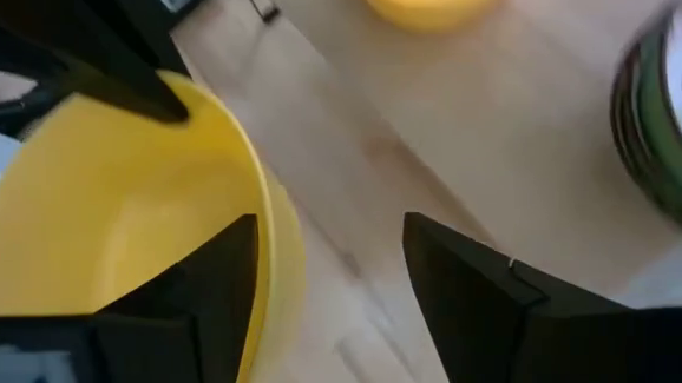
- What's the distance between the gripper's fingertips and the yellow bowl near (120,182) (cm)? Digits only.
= 11.2
